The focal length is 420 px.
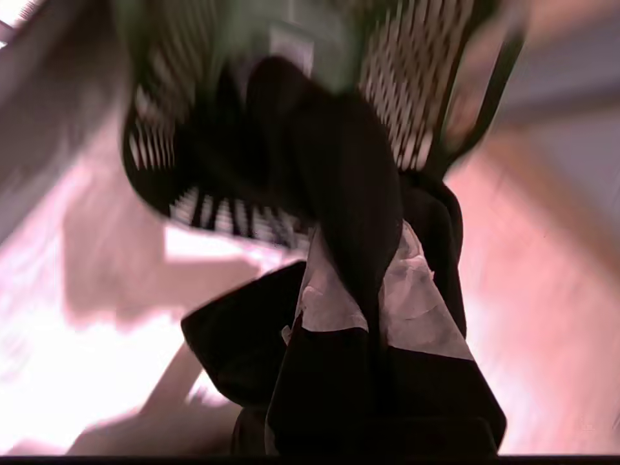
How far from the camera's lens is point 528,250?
0.827m

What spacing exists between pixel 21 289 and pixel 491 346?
2.629 feet

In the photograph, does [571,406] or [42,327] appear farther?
[571,406]

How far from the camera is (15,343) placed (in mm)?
611

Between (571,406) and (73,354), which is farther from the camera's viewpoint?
(571,406)

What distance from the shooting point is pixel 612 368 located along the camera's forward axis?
0.893m

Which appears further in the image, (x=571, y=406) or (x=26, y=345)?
(x=571, y=406)

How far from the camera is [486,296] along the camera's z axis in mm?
804

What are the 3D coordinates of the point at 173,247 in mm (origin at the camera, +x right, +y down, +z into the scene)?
(-211, 23, 664)

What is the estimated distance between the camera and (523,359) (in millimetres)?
831

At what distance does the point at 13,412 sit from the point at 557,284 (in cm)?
97.2

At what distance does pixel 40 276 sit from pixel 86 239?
0.260 ft

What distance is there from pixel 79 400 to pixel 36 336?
0.114m

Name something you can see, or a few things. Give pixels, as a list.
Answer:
- green laundry basket (400, 110)
- black garment (356, 194)

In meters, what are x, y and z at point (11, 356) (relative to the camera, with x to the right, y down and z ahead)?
(-0.421, 0.175, 0.610)

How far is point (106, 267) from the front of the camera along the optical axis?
25.07 inches

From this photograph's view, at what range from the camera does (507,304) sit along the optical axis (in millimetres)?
818

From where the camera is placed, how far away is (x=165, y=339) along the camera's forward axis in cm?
66.5
